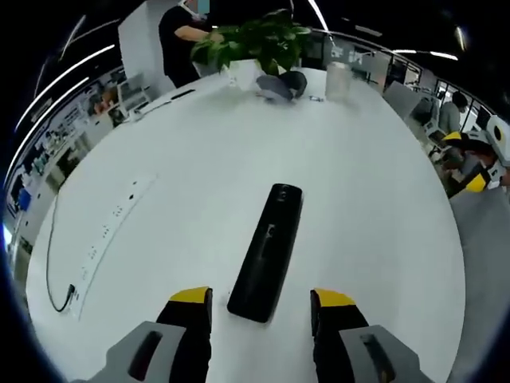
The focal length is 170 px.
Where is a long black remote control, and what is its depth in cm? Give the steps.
Pixel: (268, 250)
Endpoints: (250, 245), (289, 260)
Size in pixels = sqrt((289 - 250)**2 + (260 - 245)**2) = 42 px
True size ~ 4.1 cm
Distance = focal length * true size / size in pixels = 170 * 4.1 / 42 = 16.6 cm
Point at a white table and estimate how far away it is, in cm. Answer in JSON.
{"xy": [175, 191], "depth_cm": 22.3}
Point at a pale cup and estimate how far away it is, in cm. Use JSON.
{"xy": [339, 80], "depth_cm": 37.3}
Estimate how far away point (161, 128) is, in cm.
36.3
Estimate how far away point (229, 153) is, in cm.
26.9
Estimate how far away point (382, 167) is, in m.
0.252
